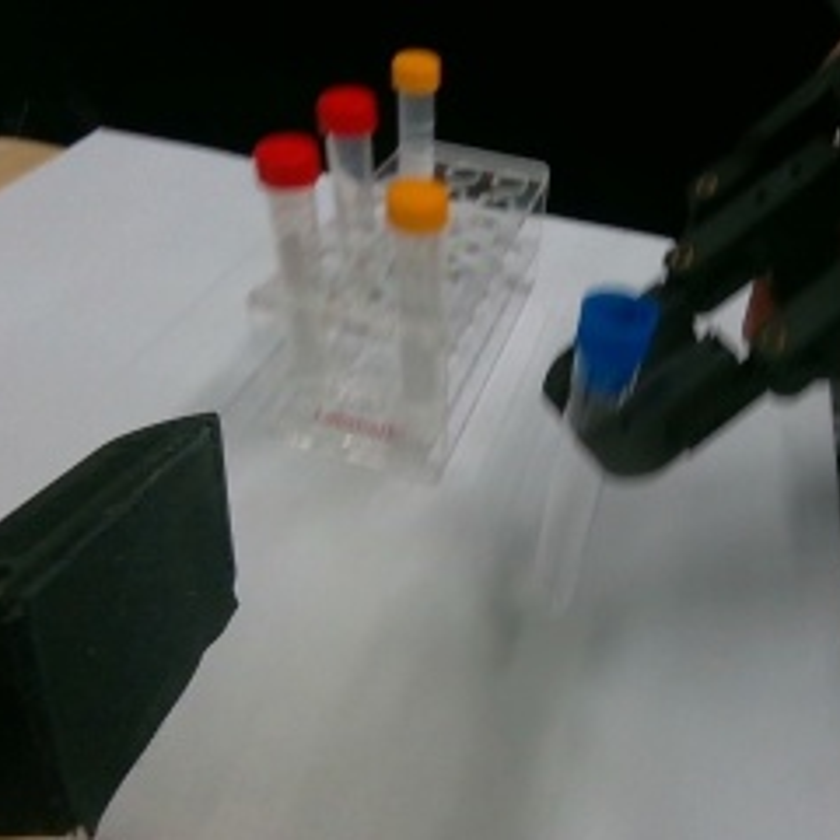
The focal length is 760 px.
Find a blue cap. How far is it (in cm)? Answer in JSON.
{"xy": [617, 313], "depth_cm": 16.2}
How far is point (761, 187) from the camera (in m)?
0.189
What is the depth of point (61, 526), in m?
0.063
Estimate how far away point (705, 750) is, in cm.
24.5
